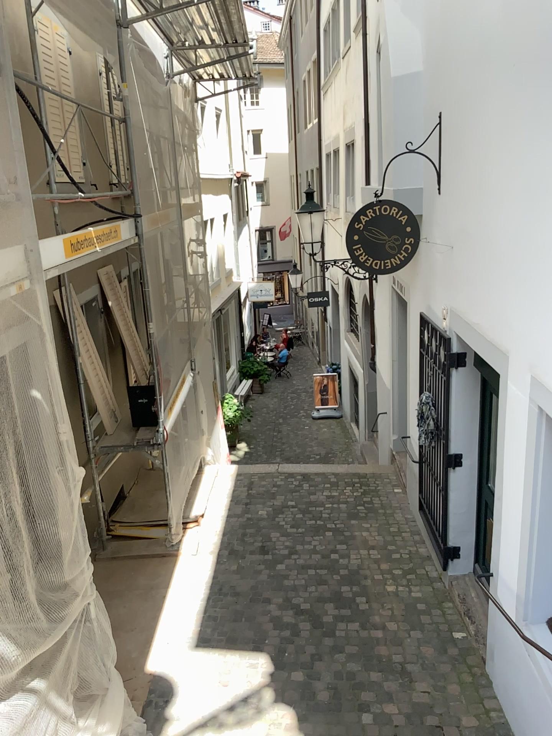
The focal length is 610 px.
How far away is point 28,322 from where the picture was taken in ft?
9.06

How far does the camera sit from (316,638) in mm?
4641

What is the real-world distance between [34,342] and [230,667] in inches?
111

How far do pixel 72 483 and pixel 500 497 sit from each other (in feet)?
7.69

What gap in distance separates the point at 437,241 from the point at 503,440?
1.87 meters

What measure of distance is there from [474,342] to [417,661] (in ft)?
7.47

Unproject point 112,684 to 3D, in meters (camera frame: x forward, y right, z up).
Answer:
(3.64, -0.98, -1.89)

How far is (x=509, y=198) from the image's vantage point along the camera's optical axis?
319 cm

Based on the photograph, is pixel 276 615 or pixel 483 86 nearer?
pixel 483 86

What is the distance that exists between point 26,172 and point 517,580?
128 inches

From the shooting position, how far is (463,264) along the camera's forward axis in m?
4.14

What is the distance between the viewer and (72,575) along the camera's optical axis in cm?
313

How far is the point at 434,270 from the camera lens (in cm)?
489

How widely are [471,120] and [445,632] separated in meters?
3.65

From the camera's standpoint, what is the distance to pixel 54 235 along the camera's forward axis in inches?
139

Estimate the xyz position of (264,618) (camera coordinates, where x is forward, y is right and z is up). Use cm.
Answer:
(494, -10, -203)

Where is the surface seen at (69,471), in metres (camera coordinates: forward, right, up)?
(3.04, -1.03, -0.52)

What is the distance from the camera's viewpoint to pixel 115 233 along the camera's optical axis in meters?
4.30

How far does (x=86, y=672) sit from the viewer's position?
11.3ft
